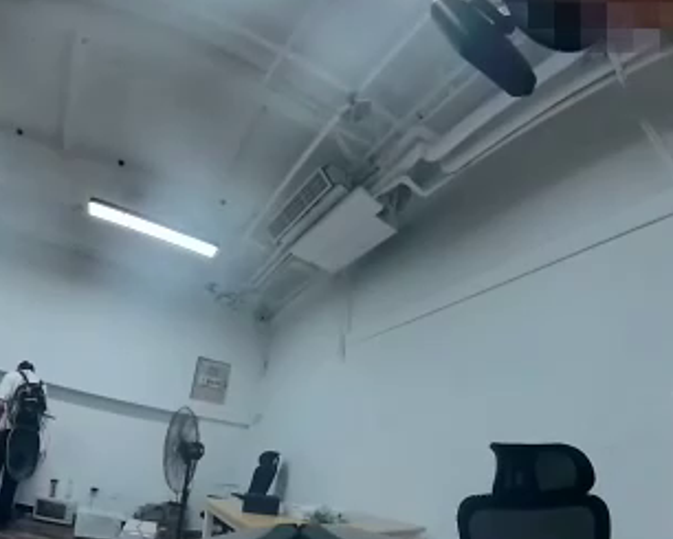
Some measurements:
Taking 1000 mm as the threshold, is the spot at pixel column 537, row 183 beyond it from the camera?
Yes.
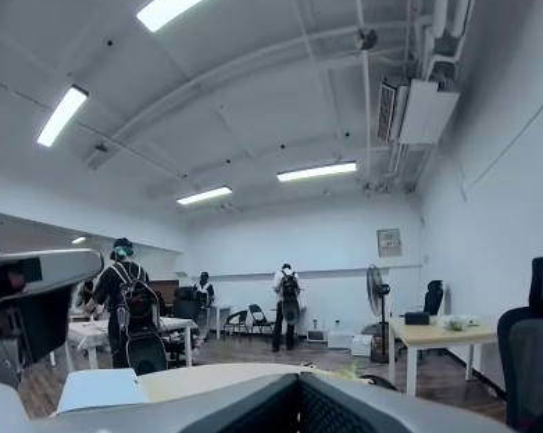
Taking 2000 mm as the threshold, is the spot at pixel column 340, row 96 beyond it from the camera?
Yes.
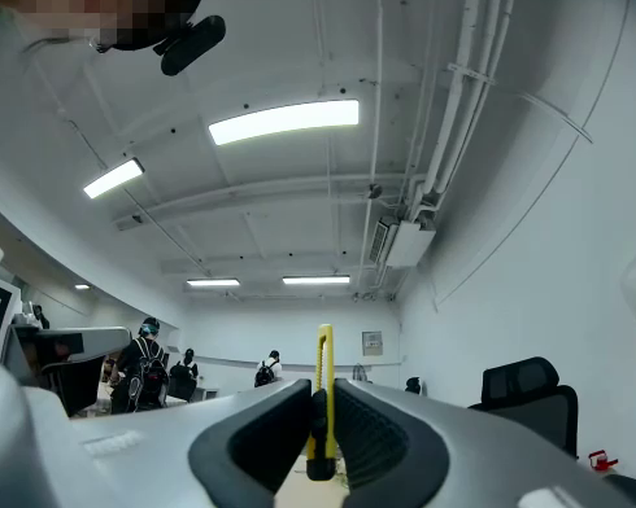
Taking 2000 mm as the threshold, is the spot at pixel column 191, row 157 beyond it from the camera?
Yes.
